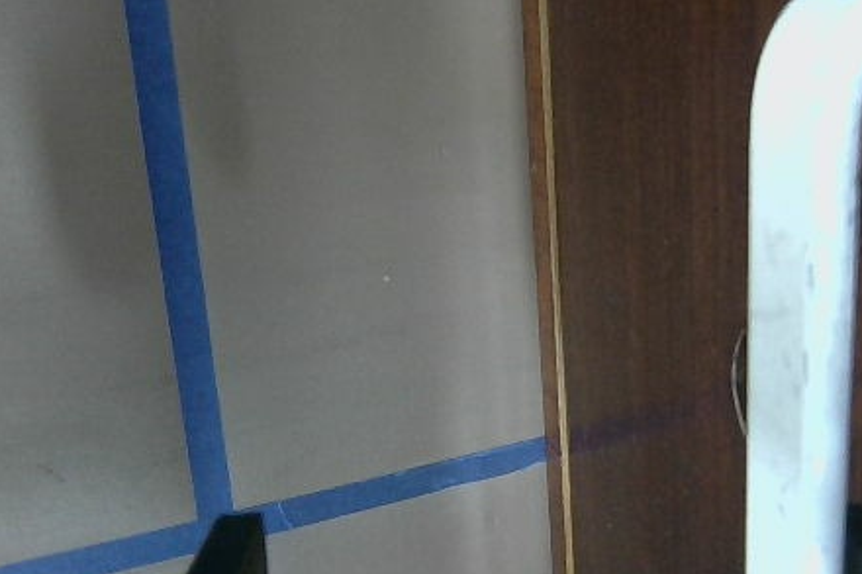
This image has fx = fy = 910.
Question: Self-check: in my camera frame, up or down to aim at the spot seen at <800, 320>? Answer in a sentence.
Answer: It's up.

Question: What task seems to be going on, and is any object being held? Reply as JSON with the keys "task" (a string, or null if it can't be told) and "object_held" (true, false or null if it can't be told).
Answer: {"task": null, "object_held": null}

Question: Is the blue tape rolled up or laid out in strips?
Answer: The blue tape is laid out flat in strips.

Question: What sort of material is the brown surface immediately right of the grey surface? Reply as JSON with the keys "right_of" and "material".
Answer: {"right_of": "grey surface", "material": "wood or wood-look"}

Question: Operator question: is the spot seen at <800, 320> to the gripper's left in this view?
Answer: no

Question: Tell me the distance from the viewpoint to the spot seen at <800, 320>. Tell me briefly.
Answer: 11.5 cm, roughly.

